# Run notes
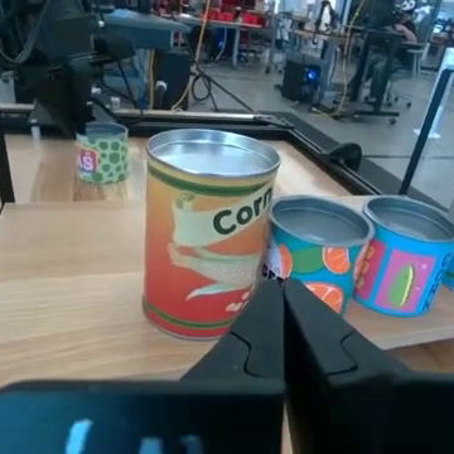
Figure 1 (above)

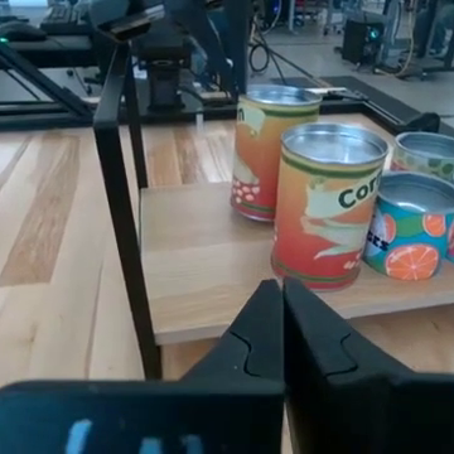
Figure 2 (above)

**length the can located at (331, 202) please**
11.6 centimetres

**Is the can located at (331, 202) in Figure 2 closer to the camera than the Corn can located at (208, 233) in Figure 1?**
No

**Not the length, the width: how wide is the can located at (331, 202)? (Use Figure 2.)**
6.5 centimetres

